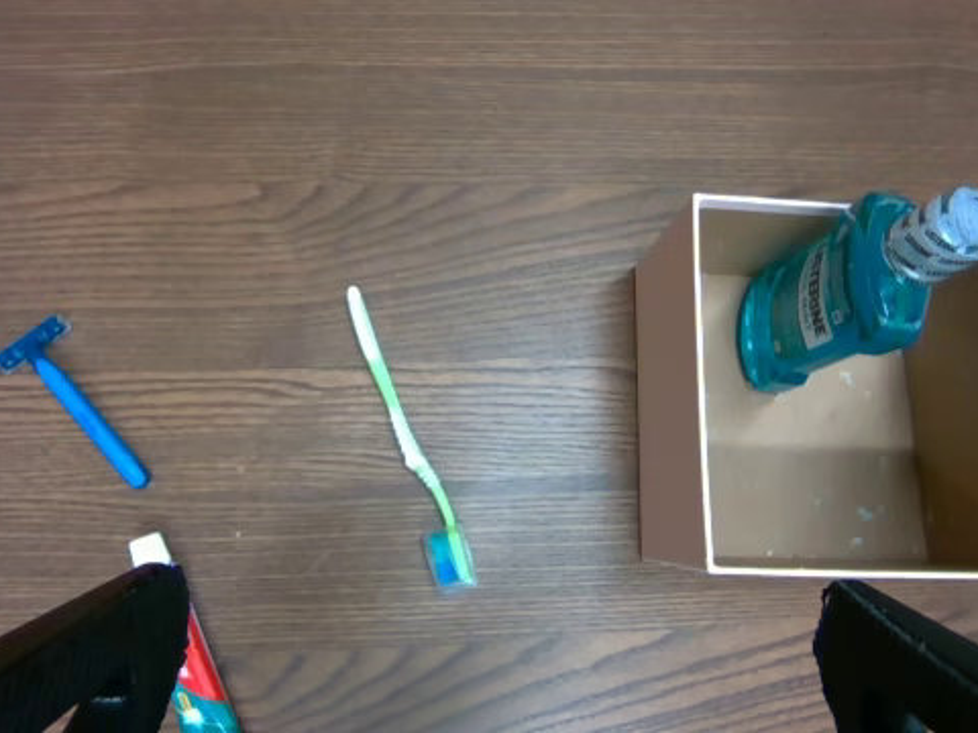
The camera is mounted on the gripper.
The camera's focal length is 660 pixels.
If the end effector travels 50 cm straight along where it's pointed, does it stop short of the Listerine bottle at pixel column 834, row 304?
no
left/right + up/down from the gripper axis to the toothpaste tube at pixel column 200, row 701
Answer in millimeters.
153 mm left and 230 mm down
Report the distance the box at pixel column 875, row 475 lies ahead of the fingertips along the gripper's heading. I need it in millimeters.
about 273 mm
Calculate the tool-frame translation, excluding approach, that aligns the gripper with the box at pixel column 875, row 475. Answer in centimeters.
23.7 cm right and 17.1 cm down
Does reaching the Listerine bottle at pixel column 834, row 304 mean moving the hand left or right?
right
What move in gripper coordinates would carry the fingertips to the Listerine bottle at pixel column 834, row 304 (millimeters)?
159 mm right, 38 mm down and 224 mm forward
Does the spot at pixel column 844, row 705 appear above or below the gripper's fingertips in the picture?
below
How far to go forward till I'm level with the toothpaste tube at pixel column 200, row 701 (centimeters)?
about 15.6 cm
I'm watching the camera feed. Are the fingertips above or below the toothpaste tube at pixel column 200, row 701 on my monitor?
above
